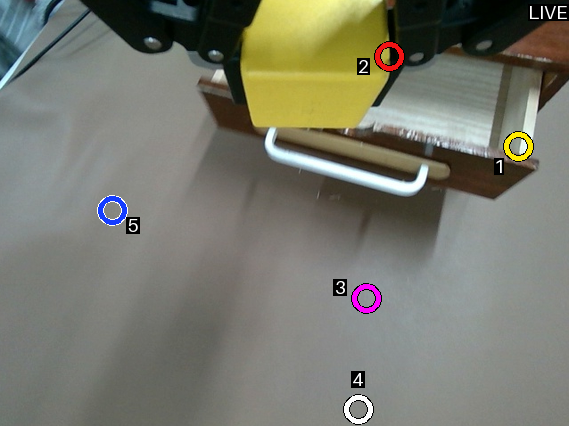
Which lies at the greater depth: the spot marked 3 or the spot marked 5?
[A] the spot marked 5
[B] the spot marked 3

[A] the spot marked 5

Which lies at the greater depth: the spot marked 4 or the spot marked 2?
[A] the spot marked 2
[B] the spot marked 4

[B] the spot marked 4

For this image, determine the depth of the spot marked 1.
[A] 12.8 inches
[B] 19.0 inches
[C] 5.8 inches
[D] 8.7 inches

[A] 12.8 inches

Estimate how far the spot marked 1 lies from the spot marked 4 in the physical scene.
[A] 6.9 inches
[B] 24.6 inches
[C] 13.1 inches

[C] 13.1 inches

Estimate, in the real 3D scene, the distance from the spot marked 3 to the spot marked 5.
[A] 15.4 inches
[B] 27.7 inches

[A] 15.4 inches

